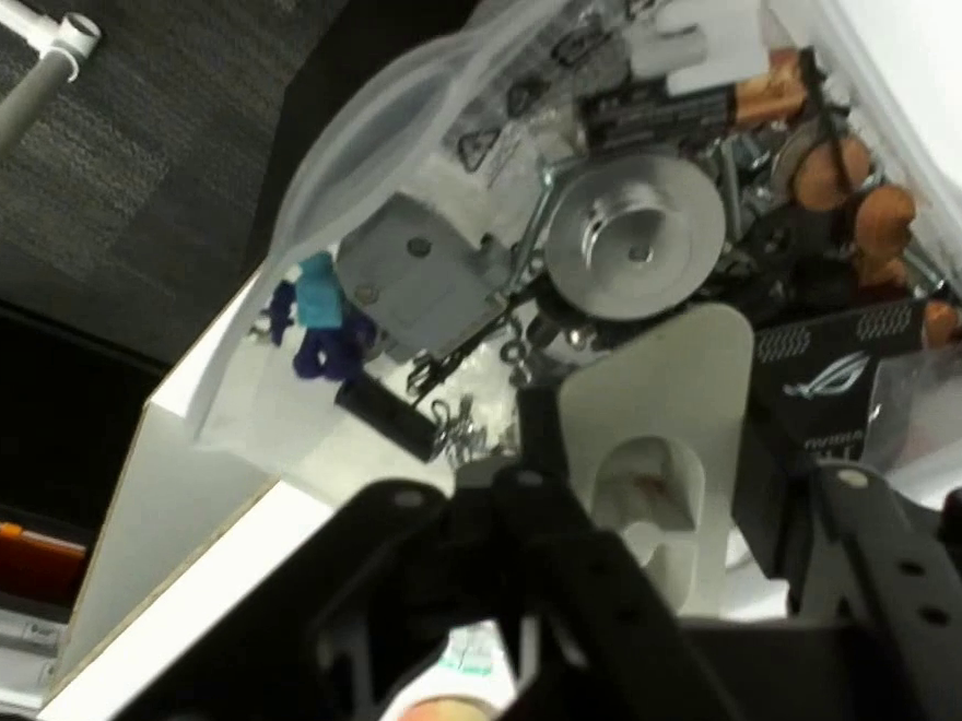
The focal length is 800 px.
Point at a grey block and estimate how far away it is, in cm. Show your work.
Location: (420, 273)
Endpoints: (372, 318), (464, 238)
Span in pixels = √((464 - 372)² + (318 - 238)²) = 122 px
Real span ≈ 3.0 cm
Depth = focal length · real span / span in pixels = 800 · 3.0 / 122 = 19.7 cm
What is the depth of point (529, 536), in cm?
10.6
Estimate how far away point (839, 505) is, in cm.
12.0
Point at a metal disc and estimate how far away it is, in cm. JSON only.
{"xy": [636, 237], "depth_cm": 19.0}
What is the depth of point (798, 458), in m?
0.137
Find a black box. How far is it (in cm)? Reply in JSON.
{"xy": [823, 377], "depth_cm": 21.6}
